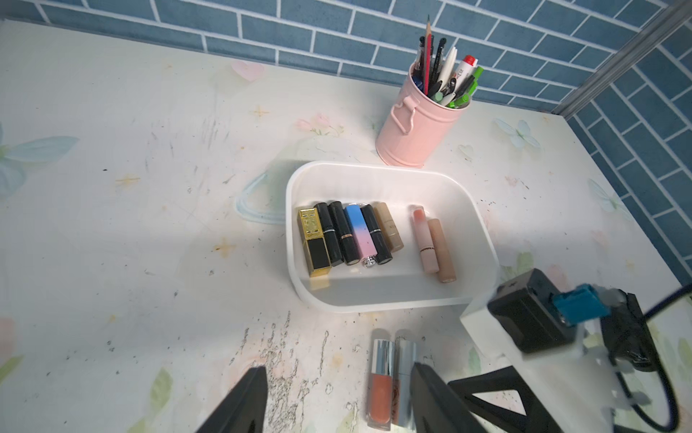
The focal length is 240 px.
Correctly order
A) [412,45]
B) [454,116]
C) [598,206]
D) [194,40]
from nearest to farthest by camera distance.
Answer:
[454,116]
[194,40]
[412,45]
[598,206]

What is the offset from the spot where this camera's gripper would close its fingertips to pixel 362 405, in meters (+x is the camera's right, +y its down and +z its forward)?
(0.024, 0.115, 0.152)

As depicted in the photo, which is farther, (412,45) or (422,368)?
(412,45)

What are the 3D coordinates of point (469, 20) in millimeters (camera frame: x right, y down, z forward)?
(244, -365, 448)

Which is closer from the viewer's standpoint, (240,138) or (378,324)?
(378,324)

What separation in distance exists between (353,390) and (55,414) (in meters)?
0.249

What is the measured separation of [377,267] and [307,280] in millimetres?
95

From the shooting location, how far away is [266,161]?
13.59 inches

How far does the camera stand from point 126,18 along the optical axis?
38.2cm

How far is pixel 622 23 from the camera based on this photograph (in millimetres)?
491

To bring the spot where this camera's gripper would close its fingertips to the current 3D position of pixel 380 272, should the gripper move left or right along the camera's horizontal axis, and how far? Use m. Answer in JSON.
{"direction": "right", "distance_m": 0.054}

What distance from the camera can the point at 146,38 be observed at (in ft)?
1.324

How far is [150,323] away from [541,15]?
0.763 meters

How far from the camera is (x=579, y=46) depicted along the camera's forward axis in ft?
1.710

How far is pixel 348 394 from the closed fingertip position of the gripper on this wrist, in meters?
0.186

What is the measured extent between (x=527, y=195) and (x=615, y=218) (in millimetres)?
227

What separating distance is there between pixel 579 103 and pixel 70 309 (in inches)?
40.60

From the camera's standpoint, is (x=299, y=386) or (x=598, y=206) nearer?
(x=299, y=386)

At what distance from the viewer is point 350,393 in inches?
9.81

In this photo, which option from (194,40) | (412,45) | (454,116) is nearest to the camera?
(454,116)

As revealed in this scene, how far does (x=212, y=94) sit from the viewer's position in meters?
0.373

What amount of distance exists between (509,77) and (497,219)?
36.9 centimetres

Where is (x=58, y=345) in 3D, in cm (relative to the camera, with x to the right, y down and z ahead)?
(-24.3, 9.1, 20.9)

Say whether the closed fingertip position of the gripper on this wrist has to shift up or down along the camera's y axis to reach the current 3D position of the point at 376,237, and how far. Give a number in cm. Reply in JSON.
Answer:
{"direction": "up", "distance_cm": 4.3}

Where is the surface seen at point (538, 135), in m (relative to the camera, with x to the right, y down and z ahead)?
(0.479, -0.216, 0.578)

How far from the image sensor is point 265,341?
0.821 feet

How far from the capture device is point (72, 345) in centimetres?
21.2
